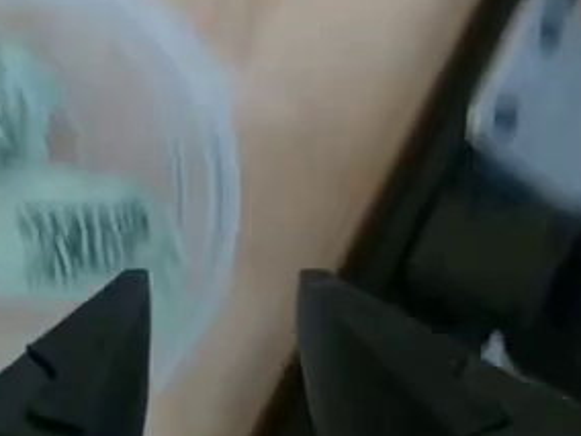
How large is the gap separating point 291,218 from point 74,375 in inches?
6.12

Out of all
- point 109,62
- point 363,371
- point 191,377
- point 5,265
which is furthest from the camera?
point 191,377

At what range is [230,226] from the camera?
20.8 centimetres

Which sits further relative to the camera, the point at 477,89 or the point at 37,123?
the point at 477,89

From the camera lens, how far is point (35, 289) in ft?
0.490

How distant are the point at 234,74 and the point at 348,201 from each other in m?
0.062

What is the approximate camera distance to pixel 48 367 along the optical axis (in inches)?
2.68

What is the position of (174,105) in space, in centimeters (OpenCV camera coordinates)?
(-3.3, -3.2, 18.7)

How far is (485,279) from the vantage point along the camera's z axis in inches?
7.68

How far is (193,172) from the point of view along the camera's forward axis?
0.196m

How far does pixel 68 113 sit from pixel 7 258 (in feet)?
0.146

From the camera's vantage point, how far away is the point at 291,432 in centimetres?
22.6

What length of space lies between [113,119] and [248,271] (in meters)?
0.068

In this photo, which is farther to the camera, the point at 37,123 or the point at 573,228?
the point at 573,228

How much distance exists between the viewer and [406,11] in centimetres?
22.3

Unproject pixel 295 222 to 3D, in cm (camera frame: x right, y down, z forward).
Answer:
(0.1, 0.1, 22.1)

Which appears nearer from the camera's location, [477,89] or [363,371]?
[363,371]

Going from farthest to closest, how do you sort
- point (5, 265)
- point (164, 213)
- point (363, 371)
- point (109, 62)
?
point (164, 213) → point (109, 62) → point (5, 265) → point (363, 371)

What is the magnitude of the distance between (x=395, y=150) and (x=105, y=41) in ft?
0.356

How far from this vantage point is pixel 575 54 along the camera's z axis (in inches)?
9.65

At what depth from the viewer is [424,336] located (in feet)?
0.277

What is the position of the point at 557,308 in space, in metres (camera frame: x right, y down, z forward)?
(0.065, 0.022, 0.184)

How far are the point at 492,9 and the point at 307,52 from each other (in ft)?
0.233
